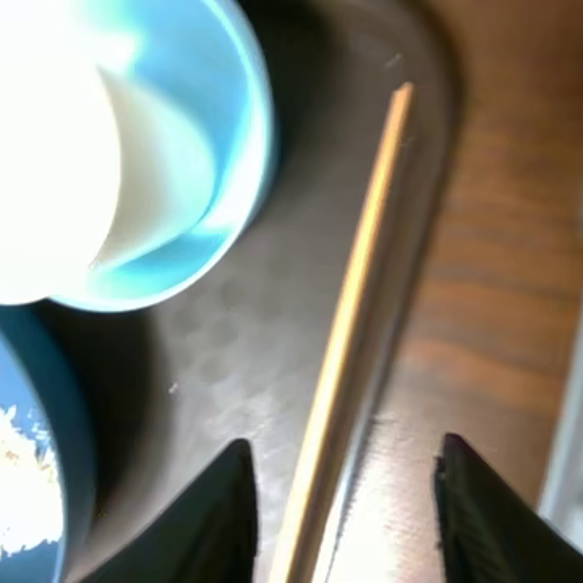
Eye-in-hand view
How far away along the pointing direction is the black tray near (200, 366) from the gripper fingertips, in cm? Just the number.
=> 12.4
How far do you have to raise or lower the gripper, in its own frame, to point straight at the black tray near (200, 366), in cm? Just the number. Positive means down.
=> 5.6
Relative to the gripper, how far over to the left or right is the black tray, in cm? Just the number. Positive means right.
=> -6.1
